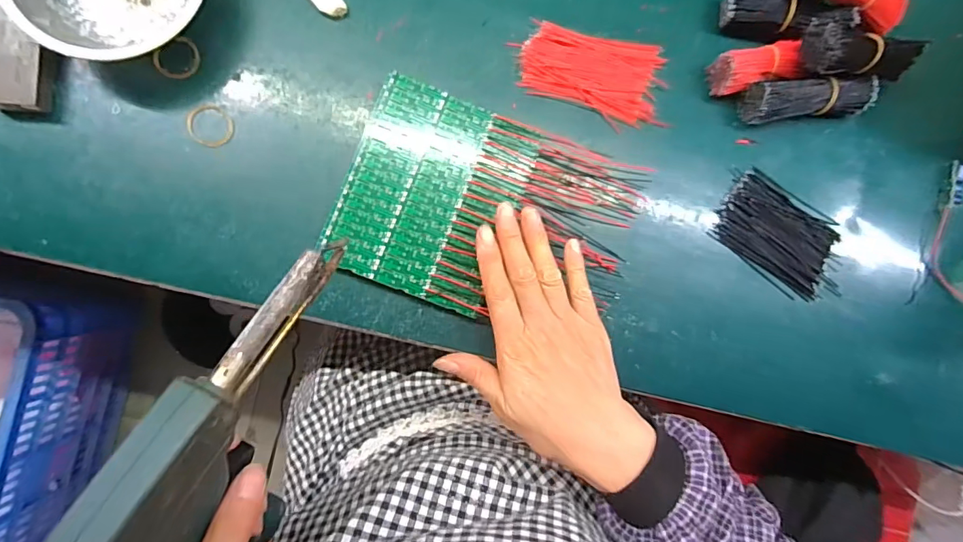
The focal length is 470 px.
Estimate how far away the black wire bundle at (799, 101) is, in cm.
38.2
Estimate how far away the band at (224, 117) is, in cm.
34.2
